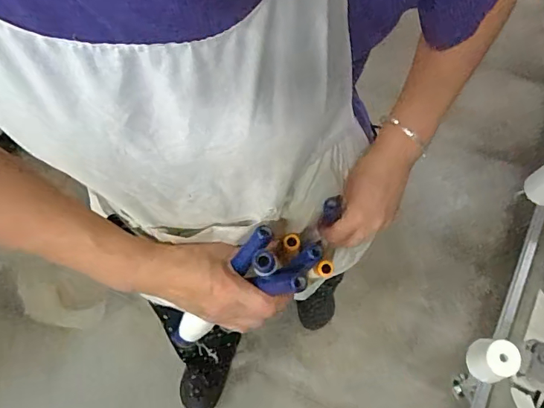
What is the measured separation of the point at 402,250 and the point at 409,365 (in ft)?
1.126

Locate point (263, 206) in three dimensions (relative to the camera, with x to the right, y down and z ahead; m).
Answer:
(-0.005, 0.002, 0.403)

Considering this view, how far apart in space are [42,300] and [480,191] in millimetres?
1397

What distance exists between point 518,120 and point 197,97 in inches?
60.82

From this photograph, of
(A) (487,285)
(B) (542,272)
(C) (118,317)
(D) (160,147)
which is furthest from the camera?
(C) (118,317)

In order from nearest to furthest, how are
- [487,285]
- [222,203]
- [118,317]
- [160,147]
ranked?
[160,147] < [222,203] < [487,285] < [118,317]

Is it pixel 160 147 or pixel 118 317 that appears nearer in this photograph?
pixel 160 147

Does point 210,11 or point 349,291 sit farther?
point 349,291

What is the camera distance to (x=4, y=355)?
148.1 centimetres

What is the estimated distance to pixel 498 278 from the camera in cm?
128.1

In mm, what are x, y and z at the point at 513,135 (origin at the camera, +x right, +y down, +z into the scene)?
(863, -243, 1479)

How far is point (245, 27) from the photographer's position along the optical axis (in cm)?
25.4

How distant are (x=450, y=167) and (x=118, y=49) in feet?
4.522

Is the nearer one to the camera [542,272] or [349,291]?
[542,272]

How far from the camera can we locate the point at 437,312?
4.224 feet

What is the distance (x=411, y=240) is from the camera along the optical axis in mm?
1383

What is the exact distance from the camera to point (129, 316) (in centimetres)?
141.9

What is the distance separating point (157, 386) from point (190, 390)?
0.560 feet

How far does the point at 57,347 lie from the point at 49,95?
1335 mm

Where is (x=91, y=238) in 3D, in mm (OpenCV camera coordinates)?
(-152, 29, 419)

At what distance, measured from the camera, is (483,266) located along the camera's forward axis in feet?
4.287

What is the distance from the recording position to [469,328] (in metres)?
1.249

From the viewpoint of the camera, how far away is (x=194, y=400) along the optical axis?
125.1 centimetres
